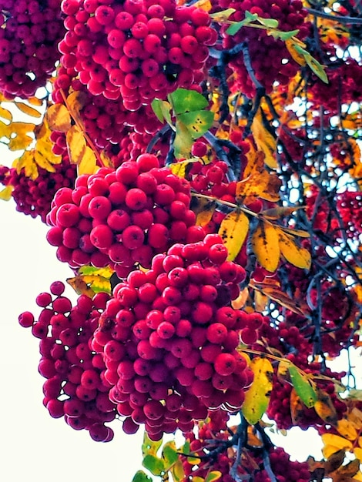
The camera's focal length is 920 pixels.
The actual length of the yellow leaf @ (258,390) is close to 4 centimeters.
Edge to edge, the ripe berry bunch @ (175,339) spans 7 centimeters.
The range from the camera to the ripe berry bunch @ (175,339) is 41 centimeters.
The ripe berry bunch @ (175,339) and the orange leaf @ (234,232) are 8 centimeters apart.
